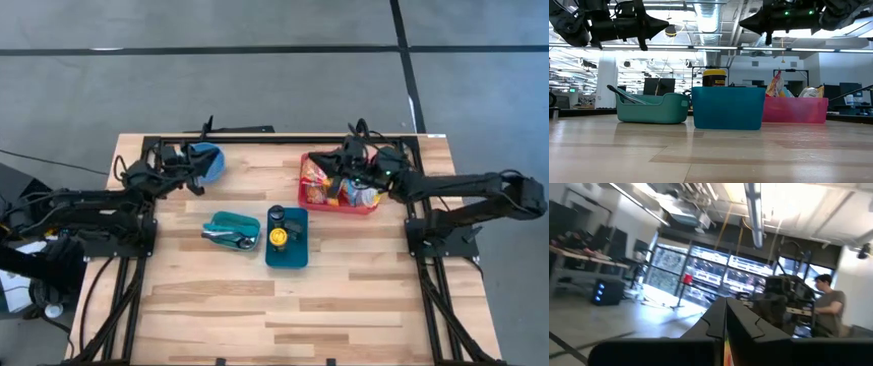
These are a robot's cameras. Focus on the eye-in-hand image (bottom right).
Q: Does the camera see pixel (x=838, y=229) from a shorter distance than pixel (x=634, y=328)? (Y/N)
A: N
Q: Find the depth of pixel (x=676, y=206). Use feet. Roughly is fine. Answer in a sentence.
A: The camera depth at pixel (x=676, y=206) is 14 ft.
Q: Camera distance of pixel (x=608, y=210)? Use feet. Roughly is fine. Answer in a sentence.
A: The z-distance from the camera to pixel (x=608, y=210) is 13 ft.
